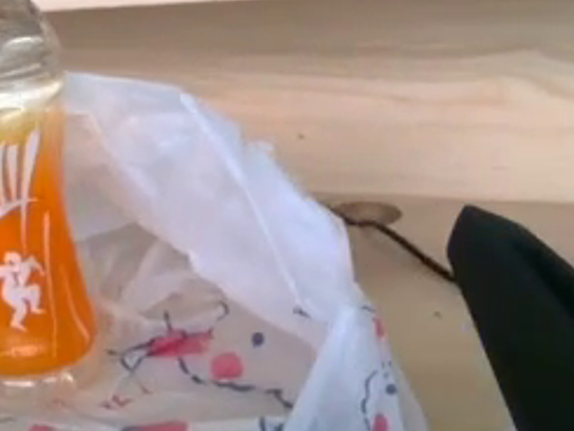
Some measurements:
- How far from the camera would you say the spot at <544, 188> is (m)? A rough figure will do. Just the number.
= 0.61
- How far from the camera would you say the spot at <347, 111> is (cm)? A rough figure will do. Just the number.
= 61
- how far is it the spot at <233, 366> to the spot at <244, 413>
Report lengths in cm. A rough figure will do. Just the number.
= 4
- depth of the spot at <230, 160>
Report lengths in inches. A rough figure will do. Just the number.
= 16
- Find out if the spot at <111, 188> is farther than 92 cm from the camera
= Nope
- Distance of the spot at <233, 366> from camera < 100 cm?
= Yep
